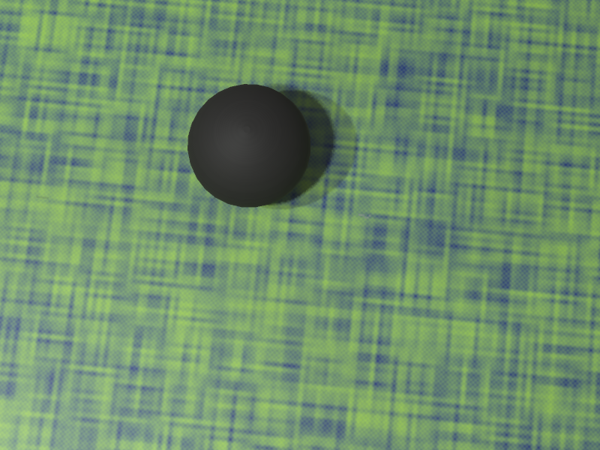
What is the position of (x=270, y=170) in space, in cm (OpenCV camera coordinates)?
(-0.9, -1.6, 36.9)

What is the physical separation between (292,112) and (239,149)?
0.021 meters

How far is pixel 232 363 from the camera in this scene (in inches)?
15.39

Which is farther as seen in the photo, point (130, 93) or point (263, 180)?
point (130, 93)

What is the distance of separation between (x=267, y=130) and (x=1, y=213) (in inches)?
3.74

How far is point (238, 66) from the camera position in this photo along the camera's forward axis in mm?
410

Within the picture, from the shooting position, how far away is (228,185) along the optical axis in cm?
37.2

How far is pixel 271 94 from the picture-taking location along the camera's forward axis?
37.6 centimetres

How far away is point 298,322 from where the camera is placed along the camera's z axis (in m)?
0.393

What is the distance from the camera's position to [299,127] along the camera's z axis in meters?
0.375

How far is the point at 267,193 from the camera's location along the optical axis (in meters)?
0.375

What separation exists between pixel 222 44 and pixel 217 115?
49 mm

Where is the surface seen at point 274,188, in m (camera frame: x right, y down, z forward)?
(-0.008, -0.011, 0.374)

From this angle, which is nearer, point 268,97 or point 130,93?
point 268,97

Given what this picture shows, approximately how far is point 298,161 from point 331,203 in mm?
30

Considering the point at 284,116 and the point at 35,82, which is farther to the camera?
the point at 35,82

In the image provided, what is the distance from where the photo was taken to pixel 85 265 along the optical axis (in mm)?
397
